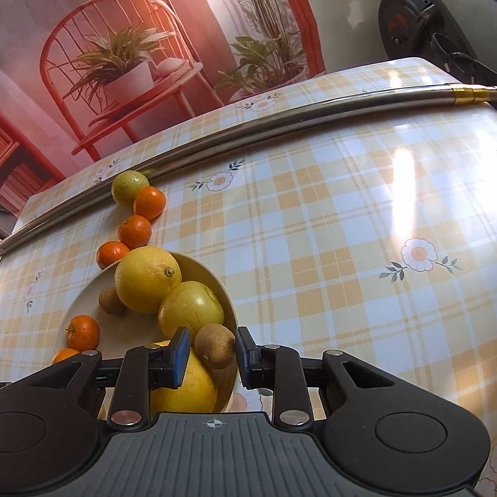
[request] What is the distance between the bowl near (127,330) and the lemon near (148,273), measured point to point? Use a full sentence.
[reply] The actual distance between the bowl near (127,330) and the lemon near (148,273) is close to 3.0 in.
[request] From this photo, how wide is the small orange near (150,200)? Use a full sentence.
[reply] To fit around the small orange near (150,200), the fingers should spread 1.4 in.
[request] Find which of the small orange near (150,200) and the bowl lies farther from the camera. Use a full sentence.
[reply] In terms of distance to the camera, between the small orange near (150,200) and the bowl the larger belongs to the small orange.
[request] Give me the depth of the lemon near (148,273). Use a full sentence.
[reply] Along the camera's viewing axis, the lemon near (148,273) is 8.1 in out.
